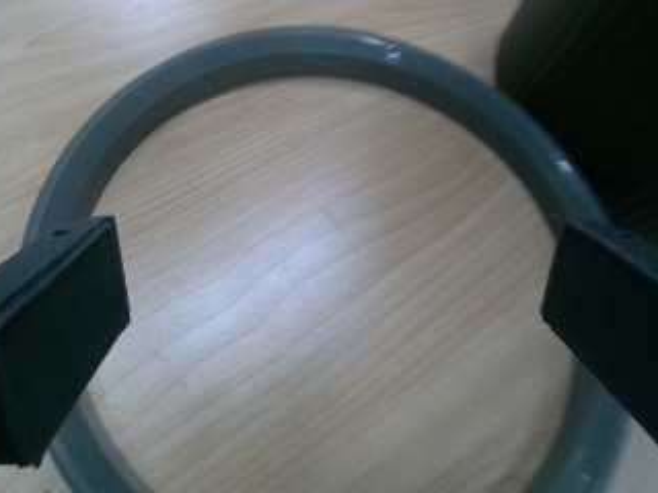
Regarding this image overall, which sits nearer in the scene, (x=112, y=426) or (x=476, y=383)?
(x=112, y=426)

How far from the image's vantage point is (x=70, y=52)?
0.738 ft

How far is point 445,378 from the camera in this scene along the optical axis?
0.637 ft

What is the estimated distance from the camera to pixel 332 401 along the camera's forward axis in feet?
0.597

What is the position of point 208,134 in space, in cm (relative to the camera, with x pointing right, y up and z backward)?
(-6.0, 5.6, -22.0)

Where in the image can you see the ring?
(286, 56)

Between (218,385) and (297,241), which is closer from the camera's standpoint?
(218,385)

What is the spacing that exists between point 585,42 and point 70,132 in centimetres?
23.8

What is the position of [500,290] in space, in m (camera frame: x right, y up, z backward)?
(0.081, -0.021, -0.215)

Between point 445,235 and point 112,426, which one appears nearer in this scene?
point 112,426

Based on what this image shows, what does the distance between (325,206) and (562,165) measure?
0.389ft

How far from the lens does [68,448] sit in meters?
0.149

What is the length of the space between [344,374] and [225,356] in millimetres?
50

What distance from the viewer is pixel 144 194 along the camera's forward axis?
20.2 cm

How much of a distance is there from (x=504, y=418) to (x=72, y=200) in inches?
8.01

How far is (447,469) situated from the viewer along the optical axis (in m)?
0.180

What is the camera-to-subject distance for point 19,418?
0.201 ft

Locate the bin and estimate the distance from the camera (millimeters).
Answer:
(634,101), 192 millimeters

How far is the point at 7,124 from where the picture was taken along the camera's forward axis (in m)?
0.203
